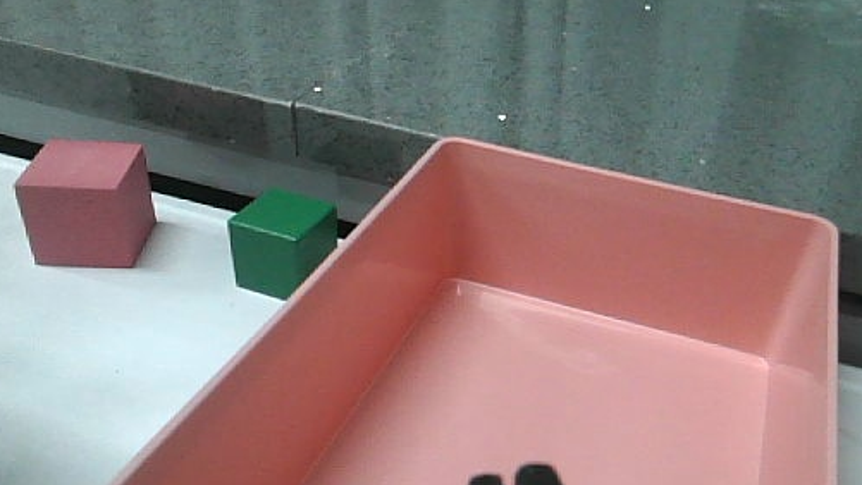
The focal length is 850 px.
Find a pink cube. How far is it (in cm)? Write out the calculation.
Location: (85, 190)
Endpoints: (86, 141), (86, 265)
Size in pixels = 265 - 141 = 124 px
Real size ≈ 8.2 cm
Depth = focal length · real size / size in pixels = 850 · 8.2 / 124 = 56.2 cm
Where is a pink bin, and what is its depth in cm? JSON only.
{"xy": [620, 331], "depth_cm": 53.8}
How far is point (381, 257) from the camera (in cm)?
45.1
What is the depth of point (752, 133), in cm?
59.4
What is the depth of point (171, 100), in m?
0.576
